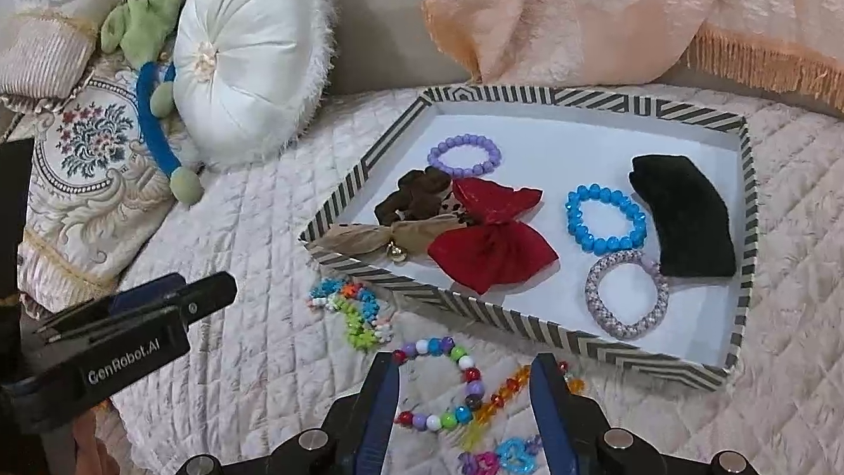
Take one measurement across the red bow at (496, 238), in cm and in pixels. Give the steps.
Actual size ≈ 7.0 cm
Opposite edges: (450, 230), (554, 250)
Size in pixels = √((554 − 450)² + (250 − 230)²) = 106 px
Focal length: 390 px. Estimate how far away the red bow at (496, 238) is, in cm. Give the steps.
Depth = focal length × actual size ÷ size in pixels = 390 × 7.0 ÷ 106 = 25.8 cm
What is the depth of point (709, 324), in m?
0.20
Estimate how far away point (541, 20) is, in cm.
37.1
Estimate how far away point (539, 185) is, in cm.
31.2
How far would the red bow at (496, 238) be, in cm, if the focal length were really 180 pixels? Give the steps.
Depth = focal length × actual size ÷ size in pixels = 180 × 7.0 ÷ 106 = 11.9 cm
